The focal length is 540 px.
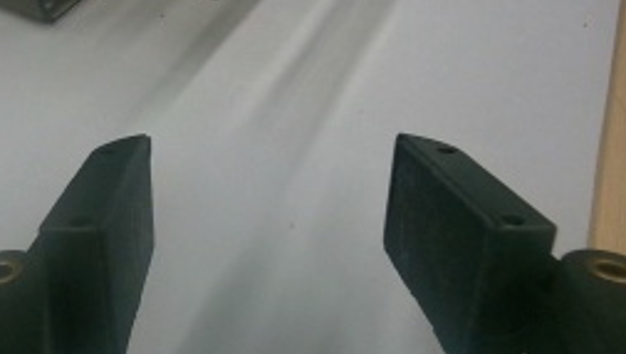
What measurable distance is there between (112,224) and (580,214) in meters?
0.127

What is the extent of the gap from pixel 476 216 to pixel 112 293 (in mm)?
53

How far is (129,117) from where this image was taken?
15.5cm

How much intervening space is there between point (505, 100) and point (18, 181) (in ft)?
0.488

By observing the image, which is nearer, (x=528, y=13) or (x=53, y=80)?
(x=53, y=80)

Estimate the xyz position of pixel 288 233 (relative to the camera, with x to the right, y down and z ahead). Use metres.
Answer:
(-0.007, 0.015, 0.138)

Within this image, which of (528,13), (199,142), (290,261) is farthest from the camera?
(528,13)

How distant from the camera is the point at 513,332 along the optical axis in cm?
8.1

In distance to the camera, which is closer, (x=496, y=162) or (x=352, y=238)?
(x=352, y=238)

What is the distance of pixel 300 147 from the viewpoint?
15.6cm

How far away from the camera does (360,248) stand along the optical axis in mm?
138

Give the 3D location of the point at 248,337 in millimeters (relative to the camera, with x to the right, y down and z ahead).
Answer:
(-14, 36, 118)

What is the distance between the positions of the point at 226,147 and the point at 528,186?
0.277 ft

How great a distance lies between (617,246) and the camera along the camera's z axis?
0.175m

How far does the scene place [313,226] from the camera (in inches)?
5.50

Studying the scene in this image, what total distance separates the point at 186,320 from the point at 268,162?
0.052 metres

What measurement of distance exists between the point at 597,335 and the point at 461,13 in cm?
16.5

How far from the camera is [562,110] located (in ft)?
0.590

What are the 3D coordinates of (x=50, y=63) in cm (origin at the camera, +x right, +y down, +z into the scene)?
(-8.6, -3.7, 16.6)

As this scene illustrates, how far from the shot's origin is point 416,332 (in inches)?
4.94

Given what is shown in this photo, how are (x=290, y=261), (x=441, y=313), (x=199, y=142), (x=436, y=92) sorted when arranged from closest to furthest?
(x=441, y=313)
(x=290, y=261)
(x=199, y=142)
(x=436, y=92)

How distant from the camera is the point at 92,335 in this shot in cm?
7.6

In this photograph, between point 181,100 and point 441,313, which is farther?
point 181,100
